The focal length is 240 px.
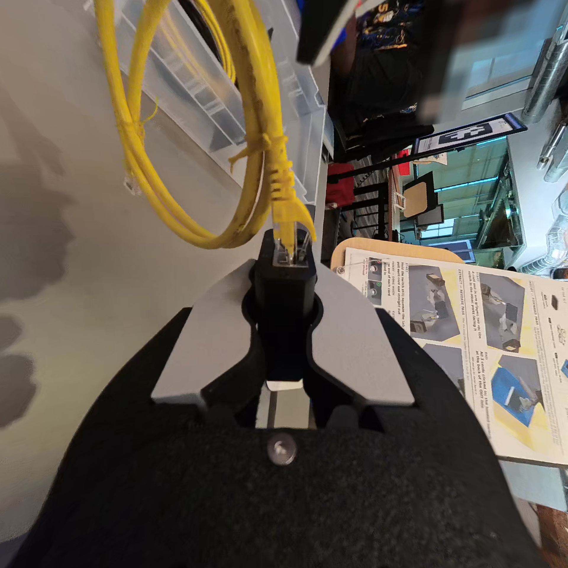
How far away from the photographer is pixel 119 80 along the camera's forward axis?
4.85 inches

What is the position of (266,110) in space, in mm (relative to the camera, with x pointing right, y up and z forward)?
(-5, 50, 69)

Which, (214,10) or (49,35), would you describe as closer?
(214,10)

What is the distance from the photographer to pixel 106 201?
0.22m

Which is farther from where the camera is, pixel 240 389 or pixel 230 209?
pixel 230 209

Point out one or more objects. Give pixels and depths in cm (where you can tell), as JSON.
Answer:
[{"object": "small black switch", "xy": [284, 307], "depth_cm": 8.6}, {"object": "clear plastic bin", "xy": [215, 92]}]

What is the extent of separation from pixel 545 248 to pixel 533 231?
0.33 metres

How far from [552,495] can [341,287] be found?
684.3 centimetres

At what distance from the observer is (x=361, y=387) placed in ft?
0.21

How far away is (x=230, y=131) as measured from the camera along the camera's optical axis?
280mm

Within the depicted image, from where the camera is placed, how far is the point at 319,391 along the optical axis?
7.1 centimetres

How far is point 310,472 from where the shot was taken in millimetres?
46

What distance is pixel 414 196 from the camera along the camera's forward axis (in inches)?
100.00

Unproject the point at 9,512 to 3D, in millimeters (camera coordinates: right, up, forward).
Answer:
(-187, -156, 163)

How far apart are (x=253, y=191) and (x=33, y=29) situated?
0.851ft

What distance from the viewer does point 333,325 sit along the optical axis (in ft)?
0.28

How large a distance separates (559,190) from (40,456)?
6399mm

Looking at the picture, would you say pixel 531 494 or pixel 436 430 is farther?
pixel 531 494
